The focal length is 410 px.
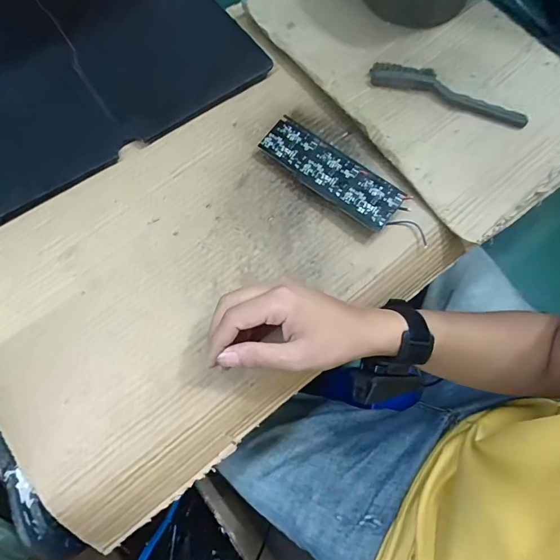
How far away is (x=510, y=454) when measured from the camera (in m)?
0.35

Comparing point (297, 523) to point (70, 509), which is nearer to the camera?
point (70, 509)

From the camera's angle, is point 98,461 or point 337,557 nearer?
point 98,461

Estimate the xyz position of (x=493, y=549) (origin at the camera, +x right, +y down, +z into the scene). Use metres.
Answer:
(0.143, 0.181, 0.279)

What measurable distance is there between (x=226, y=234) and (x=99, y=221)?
0.418ft

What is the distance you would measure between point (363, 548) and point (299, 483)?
0.335 feet

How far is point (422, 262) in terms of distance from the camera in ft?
1.39

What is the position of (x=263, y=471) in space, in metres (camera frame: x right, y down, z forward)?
(-0.023, 0.260, 0.562)

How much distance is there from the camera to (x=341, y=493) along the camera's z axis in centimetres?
50.8

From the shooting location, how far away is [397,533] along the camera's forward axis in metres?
0.47

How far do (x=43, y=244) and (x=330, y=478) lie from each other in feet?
1.40

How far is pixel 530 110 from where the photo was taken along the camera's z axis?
450mm

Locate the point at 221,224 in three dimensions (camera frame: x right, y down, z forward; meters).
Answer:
(-0.060, -0.056, 0.420)

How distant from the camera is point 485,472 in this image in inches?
14.21

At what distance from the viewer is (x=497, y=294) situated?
653 mm

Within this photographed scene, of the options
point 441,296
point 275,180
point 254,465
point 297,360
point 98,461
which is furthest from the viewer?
point 441,296

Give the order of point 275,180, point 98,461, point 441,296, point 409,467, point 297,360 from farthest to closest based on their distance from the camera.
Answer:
point 441,296 > point 409,467 > point 275,180 > point 98,461 > point 297,360

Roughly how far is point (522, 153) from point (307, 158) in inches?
9.10

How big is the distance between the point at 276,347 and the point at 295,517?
31.9cm

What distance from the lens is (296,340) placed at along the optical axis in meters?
0.33

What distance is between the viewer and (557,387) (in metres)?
0.41

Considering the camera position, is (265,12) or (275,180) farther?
(265,12)

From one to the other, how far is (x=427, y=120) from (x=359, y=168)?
3.88 inches
